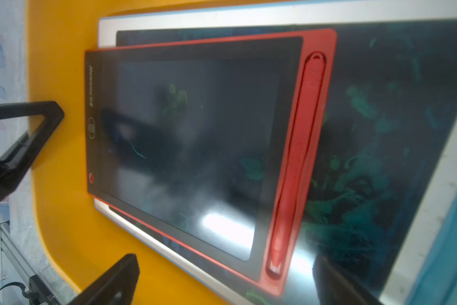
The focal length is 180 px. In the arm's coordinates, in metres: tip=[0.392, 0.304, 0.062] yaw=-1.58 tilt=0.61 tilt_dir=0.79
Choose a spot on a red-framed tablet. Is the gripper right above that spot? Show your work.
Red-framed tablet: pixel (205, 114)
Spot straight below the gripper: (247, 242)
Gap right in the image ≈ -0.030 m
Gap up in the image ≈ 0.079 m
Image right, in the arm's axes = (cos(yaw), sin(yaw)) = (cos(-1.58), sin(-1.58)) = (-0.009, -1.000)
Image up, in the arm's axes = (-sin(yaw), cos(yaw)) = (1.000, -0.009)
Move = gap right × image right + gap up × image up = -0.030 × (-0.009, -1.000) + 0.079 × (1.000, -0.009) = (0.079, 0.029) m
New position = tip + move = (0.392, 0.304) + (0.079, 0.029) = (0.471, 0.333) m
Length of the move = √(0.079² + 0.029²) = 0.084 m
Lined up (within 0.02 m)? 0.084 ≥ 0.02, so no
